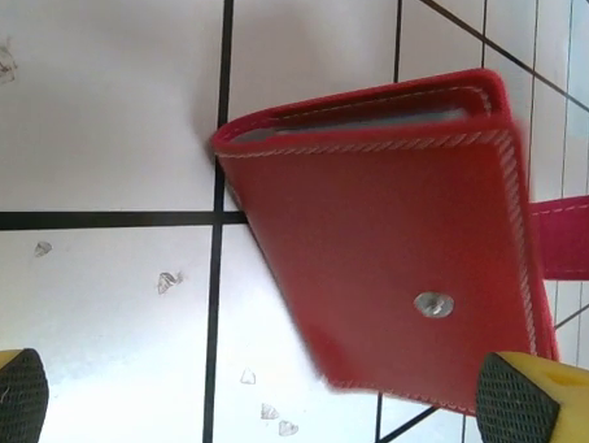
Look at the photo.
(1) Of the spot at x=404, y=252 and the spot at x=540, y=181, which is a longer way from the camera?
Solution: the spot at x=540, y=181
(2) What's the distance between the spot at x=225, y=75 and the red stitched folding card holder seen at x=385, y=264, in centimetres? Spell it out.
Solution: seven centimetres
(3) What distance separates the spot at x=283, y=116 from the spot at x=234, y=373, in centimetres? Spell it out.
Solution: eight centimetres
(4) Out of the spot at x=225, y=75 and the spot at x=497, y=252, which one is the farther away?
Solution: the spot at x=225, y=75
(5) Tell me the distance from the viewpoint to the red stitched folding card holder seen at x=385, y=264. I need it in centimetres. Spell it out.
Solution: fourteen centimetres
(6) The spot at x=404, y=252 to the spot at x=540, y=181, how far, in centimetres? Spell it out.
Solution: thirty-two centimetres
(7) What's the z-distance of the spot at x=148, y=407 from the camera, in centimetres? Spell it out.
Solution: thirteen centimetres
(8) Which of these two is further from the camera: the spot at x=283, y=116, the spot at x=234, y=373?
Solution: the spot at x=234, y=373
